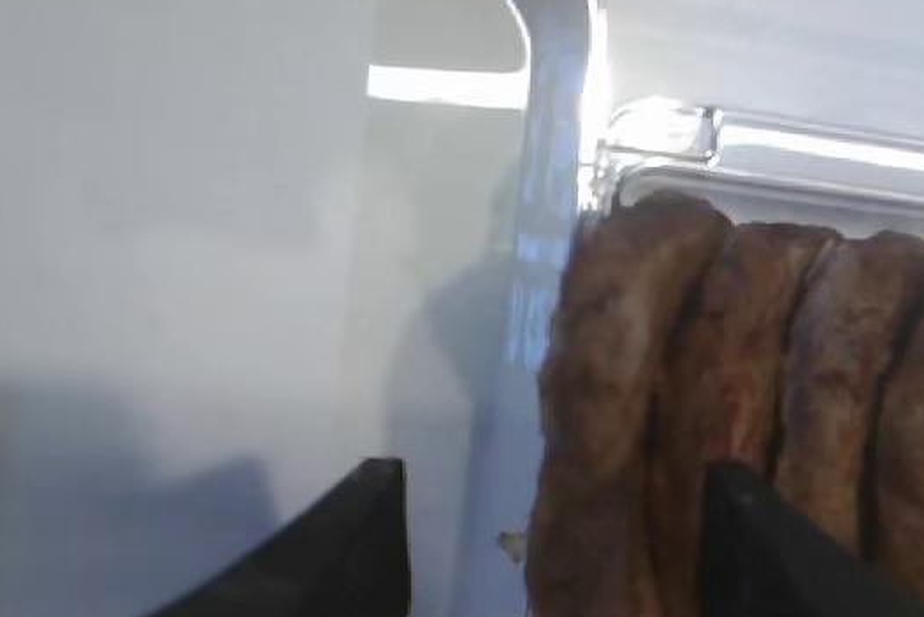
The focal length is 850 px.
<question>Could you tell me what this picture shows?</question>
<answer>It shows a close-up of browned, meat-like pieces lined up in a clear container on a pale surface, with two dark gripper fingers at the bottom edge.</answer>
<question>quick check: the patties at (793, 436) left or right of the tool tip
Tell me briefly.</question>
<answer>It's right for the patties at (793, 436).</answer>
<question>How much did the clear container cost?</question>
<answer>Can't tell from the photo</answer>
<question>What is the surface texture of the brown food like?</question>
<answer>Rough and uneven, with darker patches</answer>
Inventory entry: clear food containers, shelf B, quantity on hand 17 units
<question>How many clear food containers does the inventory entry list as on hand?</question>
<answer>17 units</answer>
